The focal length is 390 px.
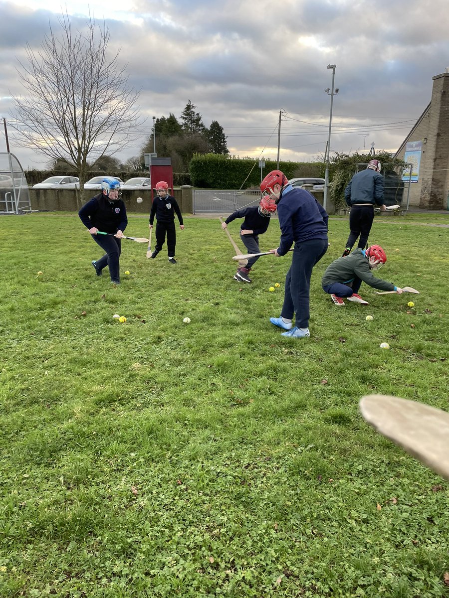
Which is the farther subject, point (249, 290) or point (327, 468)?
point (249, 290)

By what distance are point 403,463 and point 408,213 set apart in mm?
21787

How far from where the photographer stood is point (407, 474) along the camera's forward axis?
2.56m

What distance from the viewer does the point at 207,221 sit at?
56.3 ft

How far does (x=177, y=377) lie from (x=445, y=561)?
2.46m

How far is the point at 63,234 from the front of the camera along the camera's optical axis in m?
12.5

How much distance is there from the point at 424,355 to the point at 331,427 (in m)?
1.95

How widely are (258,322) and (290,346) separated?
77 cm

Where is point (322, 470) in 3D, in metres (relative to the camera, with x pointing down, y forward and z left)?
(1.13, 2.59, -0.65)

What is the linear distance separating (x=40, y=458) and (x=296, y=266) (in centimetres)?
319

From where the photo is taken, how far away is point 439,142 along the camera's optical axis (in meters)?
25.2

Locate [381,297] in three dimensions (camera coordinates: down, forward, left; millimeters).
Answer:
(-20, 6406, -2562)

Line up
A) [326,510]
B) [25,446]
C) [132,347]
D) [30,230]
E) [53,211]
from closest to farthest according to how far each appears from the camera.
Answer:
[326,510] → [25,446] → [132,347] → [30,230] → [53,211]

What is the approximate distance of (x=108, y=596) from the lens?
1820mm

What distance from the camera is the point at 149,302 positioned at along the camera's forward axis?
6.05 meters

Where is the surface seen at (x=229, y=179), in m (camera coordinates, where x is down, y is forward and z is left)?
(-11.33, 37.16, -0.45)

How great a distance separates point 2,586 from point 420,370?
3.69m

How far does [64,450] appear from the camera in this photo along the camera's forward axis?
109 inches

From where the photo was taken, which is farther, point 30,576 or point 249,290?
point 249,290

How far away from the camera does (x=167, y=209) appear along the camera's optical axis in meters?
8.58

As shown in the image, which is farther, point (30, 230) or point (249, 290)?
point (30, 230)

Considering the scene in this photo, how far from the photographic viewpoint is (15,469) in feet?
8.46

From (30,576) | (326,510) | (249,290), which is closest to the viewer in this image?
(30,576)
